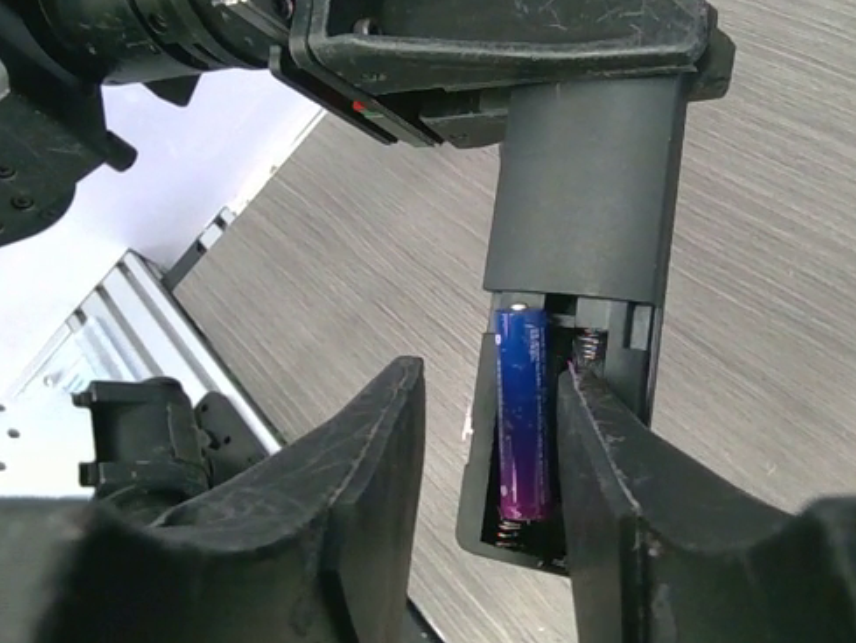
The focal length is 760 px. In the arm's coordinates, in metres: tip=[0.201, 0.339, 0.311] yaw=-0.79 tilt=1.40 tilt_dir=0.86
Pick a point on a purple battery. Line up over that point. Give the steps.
Purple battery: pixel (524, 465)
Where the gripper would land: (494, 386)
Gap right in the picture ≈ 0.003 m
Gap up in the picture ≈ -0.014 m
Picture right, in the arm's axes = (cos(yaw), sin(yaw)) = (cos(-0.79), sin(-0.79)) = (0.704, -0.710)
Picture up, in the arm's axes = (-sin(yaw), cos(yaw)) = (0.710, 0.704)
Move = gap right × picture right + gap up × picture up = 0.003 × (0.704, -0.710) + (-0.014) × (0.710, 0.704) = (-0.008, -0.012) m
Target = tip + move = (0.201, 0.339) + (-0.008, -0.012) = (0.193, 0.327) m
Length of the move = √((-0.008)² + (-0.012)²) = 0.014 m
Already lined up (within 0.02 m)? 0.014 < 0.02, so yes
